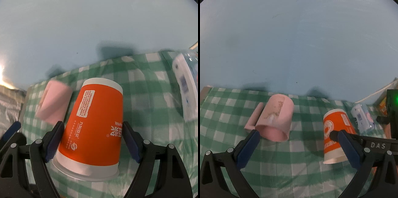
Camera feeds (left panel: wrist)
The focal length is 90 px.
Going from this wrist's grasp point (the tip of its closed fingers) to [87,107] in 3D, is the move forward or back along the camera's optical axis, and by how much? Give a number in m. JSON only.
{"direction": "back", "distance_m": 0.035}

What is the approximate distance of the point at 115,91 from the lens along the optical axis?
109 millimetres

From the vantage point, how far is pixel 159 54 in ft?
0.542

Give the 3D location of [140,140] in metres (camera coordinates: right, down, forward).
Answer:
(0.040, 0.039, 0.077)

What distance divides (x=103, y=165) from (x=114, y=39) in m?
0.219

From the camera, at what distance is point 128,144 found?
0.285ft

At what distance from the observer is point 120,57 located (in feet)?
0.691

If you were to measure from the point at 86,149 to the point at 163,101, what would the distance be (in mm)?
145

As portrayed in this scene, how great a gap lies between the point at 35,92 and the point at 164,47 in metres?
0.486

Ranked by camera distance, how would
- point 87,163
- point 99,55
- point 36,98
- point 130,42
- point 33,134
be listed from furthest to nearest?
point 36,98 → point 33,134 → point 99,55 → point 130,42 → point 87,163

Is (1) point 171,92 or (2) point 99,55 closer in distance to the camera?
(1) point 171,92

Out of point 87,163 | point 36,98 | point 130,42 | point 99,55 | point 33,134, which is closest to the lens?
point 87,163

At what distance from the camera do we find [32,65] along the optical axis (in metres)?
0.264

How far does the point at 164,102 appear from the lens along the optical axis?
137mm

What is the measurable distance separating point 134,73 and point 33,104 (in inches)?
15.13

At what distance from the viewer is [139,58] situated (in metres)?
0.185

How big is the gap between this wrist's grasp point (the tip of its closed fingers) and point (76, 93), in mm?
124

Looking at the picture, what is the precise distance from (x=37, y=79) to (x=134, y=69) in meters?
0.398

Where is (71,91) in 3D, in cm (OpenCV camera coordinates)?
(-6.7, -1.8, 22.7)

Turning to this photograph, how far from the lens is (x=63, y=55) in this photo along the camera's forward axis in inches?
9.01

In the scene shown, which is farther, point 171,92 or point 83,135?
point 171,92

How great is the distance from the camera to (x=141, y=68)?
0.177 m

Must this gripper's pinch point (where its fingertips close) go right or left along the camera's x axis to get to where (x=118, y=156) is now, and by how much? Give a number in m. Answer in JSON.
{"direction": "right", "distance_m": 0.029}

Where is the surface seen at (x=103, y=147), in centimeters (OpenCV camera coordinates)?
(0.4, 4.4, 7.7)

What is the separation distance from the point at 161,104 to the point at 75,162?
155mm

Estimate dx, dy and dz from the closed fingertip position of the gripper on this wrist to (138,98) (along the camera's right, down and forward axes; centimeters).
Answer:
(8.0, -3.8, 3.2)

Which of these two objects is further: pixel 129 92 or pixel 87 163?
pixel 129 92
